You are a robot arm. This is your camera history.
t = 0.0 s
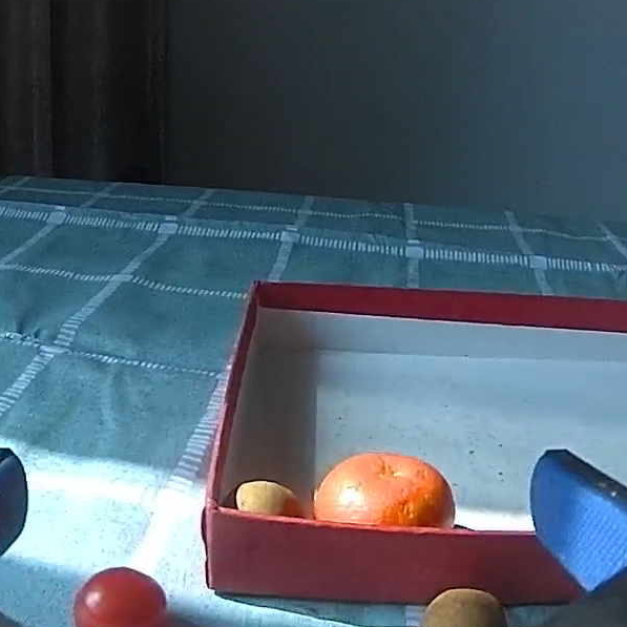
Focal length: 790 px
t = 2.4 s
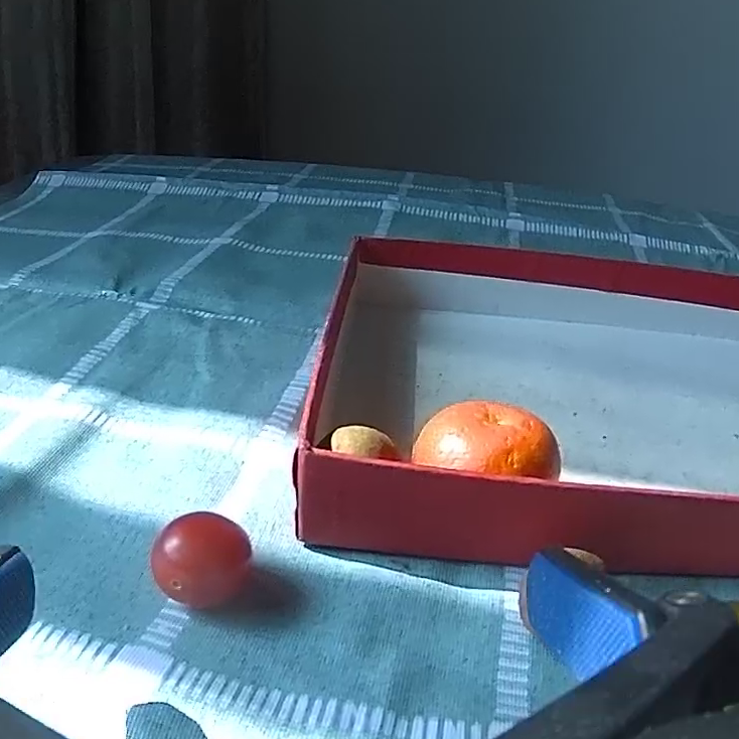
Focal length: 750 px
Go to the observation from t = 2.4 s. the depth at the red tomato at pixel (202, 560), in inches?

From where the picture was taken, the red tomato at pixel (202, 560) is about 7.2 in away.

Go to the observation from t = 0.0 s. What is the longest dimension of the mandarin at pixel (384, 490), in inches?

At full length, the mandarin at pixel (384, 490) measures close to 1.7 in.

